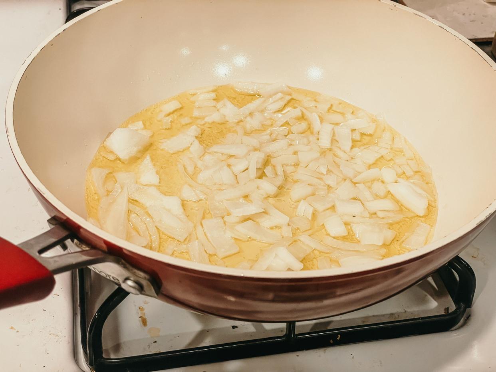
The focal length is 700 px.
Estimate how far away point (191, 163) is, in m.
0.47
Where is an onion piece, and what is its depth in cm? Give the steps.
Position in the image: (348, 245)
Endpoints: (322, 241), (376, 249)
Span in pixels = sqrt((376 - 322)^2 + (249 - 241)^2) = 55 px
True span: about 3.2 cm
Distance from the camera = focal length * true span / span in pixels = 700 * 3.2 / 55 = 40.7 cm
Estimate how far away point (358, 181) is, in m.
0.46
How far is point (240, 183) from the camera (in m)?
0.45
